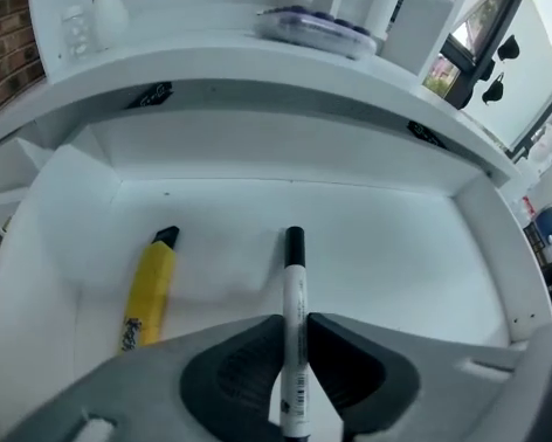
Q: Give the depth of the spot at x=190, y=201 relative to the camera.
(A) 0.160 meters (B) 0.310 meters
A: A
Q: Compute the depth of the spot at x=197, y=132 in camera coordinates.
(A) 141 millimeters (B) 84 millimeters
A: A
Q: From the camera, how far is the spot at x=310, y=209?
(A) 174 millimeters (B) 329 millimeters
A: A
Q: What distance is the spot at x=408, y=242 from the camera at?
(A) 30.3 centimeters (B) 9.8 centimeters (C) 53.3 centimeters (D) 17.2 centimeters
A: D
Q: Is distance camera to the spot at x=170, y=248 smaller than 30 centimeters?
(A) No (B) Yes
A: B
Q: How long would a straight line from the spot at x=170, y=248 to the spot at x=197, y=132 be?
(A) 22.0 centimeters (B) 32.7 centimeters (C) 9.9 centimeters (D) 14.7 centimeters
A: C
